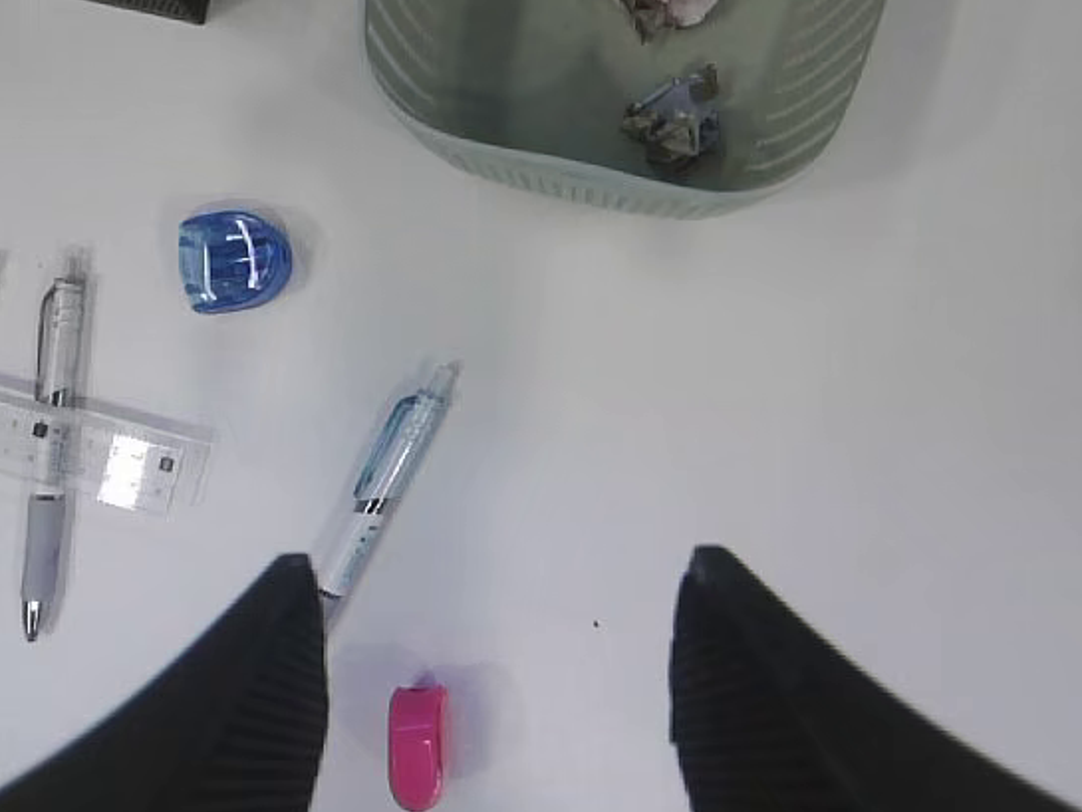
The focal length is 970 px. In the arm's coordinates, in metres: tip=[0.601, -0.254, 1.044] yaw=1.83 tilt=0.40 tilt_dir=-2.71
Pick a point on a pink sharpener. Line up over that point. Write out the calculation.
Pink sharpener: at (419, 709)
Spot straight below the gripper: (527, 414)
Offset right in the picture: about -0.038 m
Offset up in the picture: about -0.102 m
Picture right, in the arm's axes = (cos(yaw), sin(yaw)) = (cos(1.83), sin(1.83)) = (-0.256, 0.967)
Picture up, in the arm's axes = (-sin(yaw), cos(yaw)) = (-0.967, -0.256)
Move = offset right * picture right + offset up * picture up = -0.038 * (-0.256, 0.967) + (-0.102) * (-0.967, -0.256) = (0.108, -0.011) m
New position = tip + move = (0.601, -0.254) + (0.108, -0.011) = (0.709, -0.265) m
Distance to move = sqrt(0.108^2 + (-0.011)^2) = 0.109 m
Lined up before moving (within 0.02 m)? 0.109 >= 0.02, so no
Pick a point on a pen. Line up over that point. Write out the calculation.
Pen: at (419, 411)
Spot straight below the gripper: (527, 414)
Offset right in the picture: about -0.041 m
Offset up in the picture: about 0.002 m
Picture right, in the arm's axes = (cos(yaw), sin(yaw)) = (cos(1.83), sin(1.83)) = (-0.256, 0.967)
Picture up, in the arm's axes = (-sin(yaw), cos(yaw)) = (-0.967, -0.256)
Move = offset right * picture right + offset up * picture up = -0.041 * (-0.256, 0.967) + 0.002 * (-0.967, -0.256) = (0.009, -0.040) m
New position = tip + move = (0.601, -0.254) + (0.009, -0.040) = (0.610, -0.294) m
Distance to move = sqrt(0.009^2 + (-0.040)^2) = 0.041 m
Lined up before moving (within 0.02 m)? 0.041 >= 0.02, so no
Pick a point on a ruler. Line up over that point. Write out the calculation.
Ruler: at (132, 461)
Spot straight below the gripper: (527, 414)
Offset right in the picture: about -0.154 m
Offset up in the picture: about -0.017 m
Picture right, in the arm's axes = (cos(yaw), sin(yaw)) = (cos(1.83), sin(1.83)) = (-0.256, 0.967)
Picture up, in the arm's axes = (-sin(yaw), cos(yaw)) = (-0.967, -0.256)
Move = offset right * picture right + offset up * picture up = -0.154 * (-0.256, 0.967) + (-0.017) * (-0.967, -0.256) = (0.056, -0.145) m
New position = tip + move = (0.601, -0.254) + (0.056, -0.145) = (0.657, -0.399) m
Distance to move = sqrt(0.056^2 + (-0.145)^2) = 0.155 m
Lined up before moving (within 0.02 m)? 0.155 >= 0.02, so no
